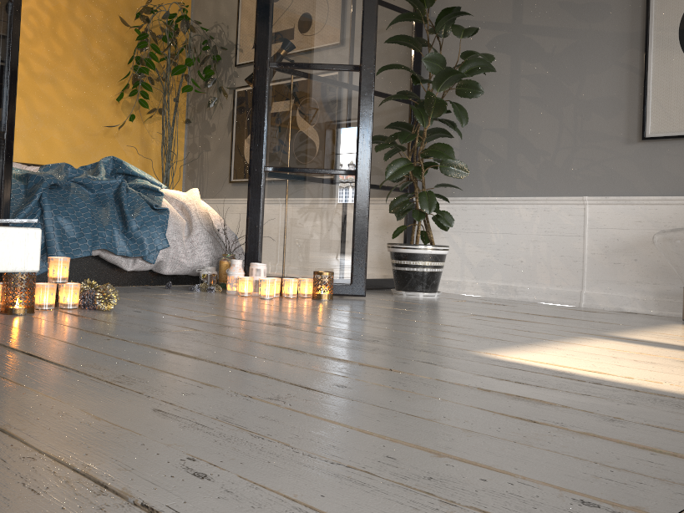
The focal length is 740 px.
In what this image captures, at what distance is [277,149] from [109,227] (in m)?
0.95

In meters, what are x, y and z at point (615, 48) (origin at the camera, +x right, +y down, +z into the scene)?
(1.47, -1.12, 3.95)

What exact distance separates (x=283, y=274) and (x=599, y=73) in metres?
2.03

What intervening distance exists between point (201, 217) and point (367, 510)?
134 inches

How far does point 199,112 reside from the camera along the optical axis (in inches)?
258

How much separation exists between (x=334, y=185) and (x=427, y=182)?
1.10 m

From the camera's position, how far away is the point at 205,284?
152 inches

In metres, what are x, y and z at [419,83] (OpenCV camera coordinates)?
(0.42, -0.94, 3.97)

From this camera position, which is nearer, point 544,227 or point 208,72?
point 544,227

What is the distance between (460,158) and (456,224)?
414mm

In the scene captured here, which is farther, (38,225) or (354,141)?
(354,141)

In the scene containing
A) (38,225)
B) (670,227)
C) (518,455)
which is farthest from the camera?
(670,227)

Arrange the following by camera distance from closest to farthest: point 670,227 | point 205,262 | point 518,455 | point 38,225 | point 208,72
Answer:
point 518,455
point 38,225
point 670,227
point 205,262
point 208,72

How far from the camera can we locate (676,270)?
3422 millimetres

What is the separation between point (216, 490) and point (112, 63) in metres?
5.79

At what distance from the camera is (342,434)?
4.05 ft

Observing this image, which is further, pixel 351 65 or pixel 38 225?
pixel 351 65

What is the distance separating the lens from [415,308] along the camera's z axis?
349 cm

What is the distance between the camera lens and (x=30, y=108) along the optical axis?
5.61 meters

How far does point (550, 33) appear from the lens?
4.21 metres

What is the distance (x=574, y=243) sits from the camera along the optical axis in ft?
13.5

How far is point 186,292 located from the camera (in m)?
3.79

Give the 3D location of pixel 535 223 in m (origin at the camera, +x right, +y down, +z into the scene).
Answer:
(1.11, -0.19, 4.27)
